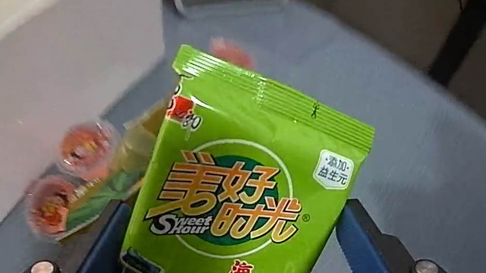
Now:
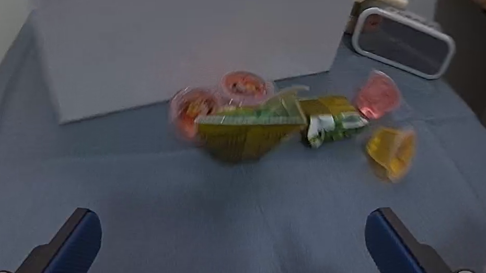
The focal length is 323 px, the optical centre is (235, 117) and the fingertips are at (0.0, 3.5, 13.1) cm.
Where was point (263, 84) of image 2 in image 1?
[101, 132]
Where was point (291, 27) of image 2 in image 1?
[106, 40]
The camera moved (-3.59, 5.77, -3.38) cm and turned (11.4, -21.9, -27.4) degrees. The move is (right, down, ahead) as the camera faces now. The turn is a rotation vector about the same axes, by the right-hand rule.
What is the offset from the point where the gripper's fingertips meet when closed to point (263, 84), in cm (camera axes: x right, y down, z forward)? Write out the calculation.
Match in image 1: (101, 132)
Lens distortion: small
Without the rotation = (101, 132) rotated by (-11.4, 21.9, 27.4) degrees = (219, 161)
Shift in y = 161 - 84 = 77 px
Pixels from centre = 161 - 117 = 44 px
Depth = (focal length * move down - pixels from centre * move ahead) / shift = (323 * 5.77 - 44 * (-3.38)) / 77 = (1863.71 - (-148.72)) / 77 = 2012.43 / 77 = 26.1 cm
Right of the camera = (x - centre x) * depth / focal length = (263 - 235) * 26.1 / 323 = 2.3 cm
Down from the camera = (y - centre y) * depth / focal length = (84 - 117) * 26.1 / 323 = -2.7 cm
From the fingertips = (right, down, depth) - fingertips = (2.3, -2.7, 26.1) - (0.0, 3.5, 13.1) = (2.3, -6.2, 13.0) cm
If I closed now, would that point be between the fingertips? no
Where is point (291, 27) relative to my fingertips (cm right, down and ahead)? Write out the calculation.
Match in image 1: (106, 40)
Lens distortion: large, but it has little effect on this depth
Without the rotation = (106, 40) rotated by (-11.4, 21.9, 27.4) degrees = (264, 88)
Shift in y = 88 - 27 = 61 px
Pixels from centre = 88 - 117 = -29 px
Depth = (focal length * move down - pixels from centre * move ahead) / shift = (323 * 5.77 - (-29) * (-3.38)) / 61 = (1863.71 - 98.02) / 61 = 1765.69 / 61 = 28.9 cm
Right of the camera: about 5.2 cm
Down from the camera: about -8.4 cm
From the fingertips = (right, down, depth) - fingertips = (5.2, -8.4, 28.9) - (0.0, 3.5, 13.1) = (5.2, -11.9, 15.8) cm
If I closed now, would that point be between the fingertips? no
